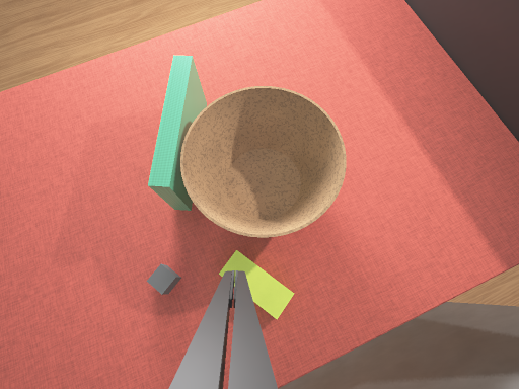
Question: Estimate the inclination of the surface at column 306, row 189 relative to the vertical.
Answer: 28°

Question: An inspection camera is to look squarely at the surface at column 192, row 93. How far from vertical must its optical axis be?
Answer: 90°

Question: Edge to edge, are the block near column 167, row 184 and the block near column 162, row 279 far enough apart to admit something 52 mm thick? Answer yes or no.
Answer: Yes

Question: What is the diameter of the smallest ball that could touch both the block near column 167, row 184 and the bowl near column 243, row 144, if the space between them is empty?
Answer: 5 mm

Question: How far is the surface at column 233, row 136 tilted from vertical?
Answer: 26°

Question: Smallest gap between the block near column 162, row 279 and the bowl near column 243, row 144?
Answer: 104 mm

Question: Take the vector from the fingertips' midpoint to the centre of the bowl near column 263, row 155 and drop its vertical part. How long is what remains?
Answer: 156 mm

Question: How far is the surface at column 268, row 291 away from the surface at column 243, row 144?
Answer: 228 mm

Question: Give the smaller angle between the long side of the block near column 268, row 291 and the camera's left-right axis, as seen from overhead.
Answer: 36°

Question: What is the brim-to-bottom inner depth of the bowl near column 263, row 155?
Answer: 100 mm

